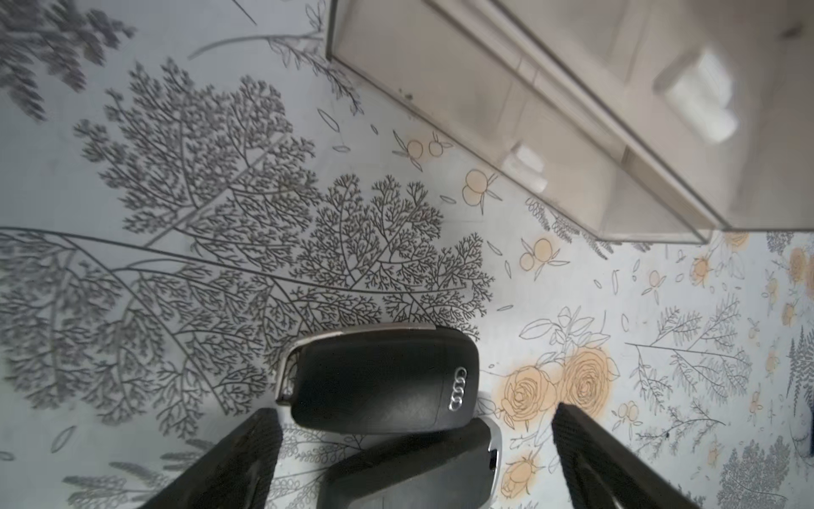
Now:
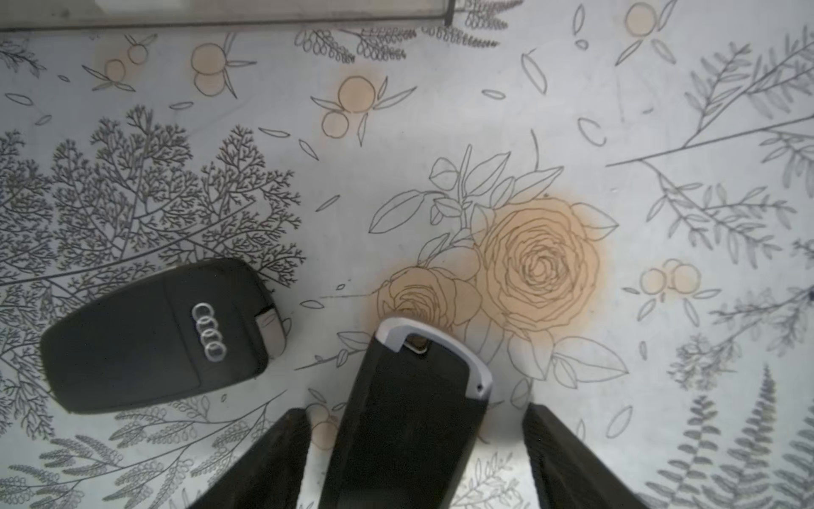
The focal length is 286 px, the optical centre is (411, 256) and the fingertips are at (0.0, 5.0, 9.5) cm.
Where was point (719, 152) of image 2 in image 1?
[659, 353]
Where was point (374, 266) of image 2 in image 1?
[514, 359]
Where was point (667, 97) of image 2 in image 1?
[652, 319]
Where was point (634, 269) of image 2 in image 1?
[618, 401]
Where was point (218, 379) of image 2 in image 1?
[443, 425]
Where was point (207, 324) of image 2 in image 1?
[460, 383]
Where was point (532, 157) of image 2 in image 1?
[601, 325]
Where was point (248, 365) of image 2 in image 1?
[465, 420]
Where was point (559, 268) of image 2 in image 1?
[592, 391]
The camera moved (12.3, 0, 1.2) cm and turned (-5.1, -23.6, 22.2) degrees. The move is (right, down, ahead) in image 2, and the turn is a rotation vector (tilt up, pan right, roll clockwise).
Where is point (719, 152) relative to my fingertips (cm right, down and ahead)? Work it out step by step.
Same point in image 1: (659, 353)
Lens distortion: small
Corrected for the turn = (659, 353) rotated by (5.1, 23.6, -22.2) degrees = (1038, 179)
Shift in x = 1038 − 719 = 319 px
Pixels from centre = 1038 − 411 = 627 px
Depth = (focal length × move right − pixels from centre × move ahead) / shift = (286 × 12.3 − 627 × 1.2) / 319 = (3517.8 − 752.4) / 319 = 2765.4 / 319 = 8.7 cm
Right of the camera ≈ 9.4 cm
Down from the camera ≈ -3.0 cm
From the fingertips = (right, down, depth) − fingertips = (9.4, -3.0, 8.7) − (0.0, 5.0, 9.5) = (9.4, -8.0, -0.8) cm
Between the fingers? no
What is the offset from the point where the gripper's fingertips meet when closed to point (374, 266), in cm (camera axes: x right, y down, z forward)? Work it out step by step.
Same point in image 1: (514, 359)
Lens distortion: small
Corrected for the turn = (514, 359) rotated by (5.1, 23.6, -22.2) degrees = (714, 273)
Shift in x = 714 − 374 = 340 px
Pixels from centre = 714 − 411 = 303 px
Depth = (focal length × move right − pixels from centre × move ahead) / shift = (286 × 12.3 − 303 × 1.2) / 340 = (3517.8 − 363.6) / 340 = 3154.2 / 340 = 9.3 cm
Right of the camera = (x − centre x) × depth / focal length = (374 − 411) × 9.3 / 286 = -1.2 cm
Down from the camera = (y − centre y) × depth / focal length = (266 − 256) × 9.3 / 286 = 0.3 cm
From the fingertips = (right, down, depth) − fingertips = (-1.2, 0.3, 9.3) − (0.0, 5.0, 9.5) = (-1.2, -4.7, -0.2) cm
Between the fingers? no
